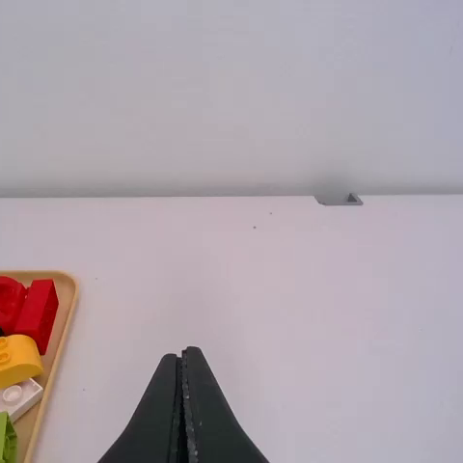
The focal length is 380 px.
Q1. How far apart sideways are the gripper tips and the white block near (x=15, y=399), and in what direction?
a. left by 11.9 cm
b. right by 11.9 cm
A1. a

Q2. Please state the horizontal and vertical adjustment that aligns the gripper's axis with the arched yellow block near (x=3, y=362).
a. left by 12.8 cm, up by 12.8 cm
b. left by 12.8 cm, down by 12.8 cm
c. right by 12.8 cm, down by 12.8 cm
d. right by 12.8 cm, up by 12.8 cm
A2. b

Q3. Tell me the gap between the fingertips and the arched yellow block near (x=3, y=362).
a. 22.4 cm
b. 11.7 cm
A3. a

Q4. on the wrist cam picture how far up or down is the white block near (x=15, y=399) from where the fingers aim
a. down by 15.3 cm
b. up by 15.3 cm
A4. a

